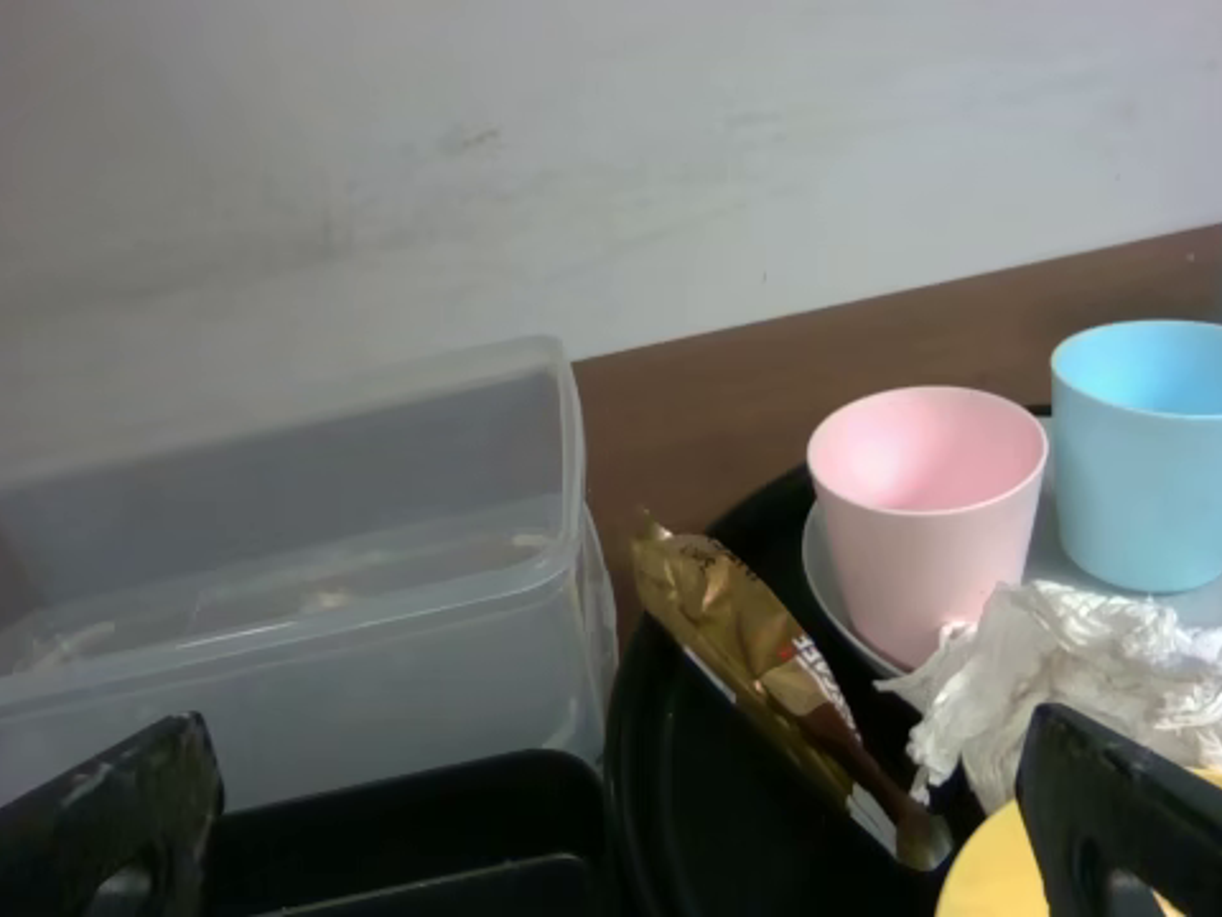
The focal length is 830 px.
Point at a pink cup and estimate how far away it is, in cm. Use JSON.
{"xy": [925, 457], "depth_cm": 30.5}
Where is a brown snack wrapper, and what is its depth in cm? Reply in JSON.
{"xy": [711, 602], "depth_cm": 31.0}
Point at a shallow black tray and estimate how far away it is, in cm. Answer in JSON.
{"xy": [739, 844], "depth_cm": 26.3}
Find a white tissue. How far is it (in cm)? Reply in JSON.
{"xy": [1210, 691], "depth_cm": 21.8}
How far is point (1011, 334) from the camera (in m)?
0.533
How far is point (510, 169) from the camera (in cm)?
55.8
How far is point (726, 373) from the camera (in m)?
0.561
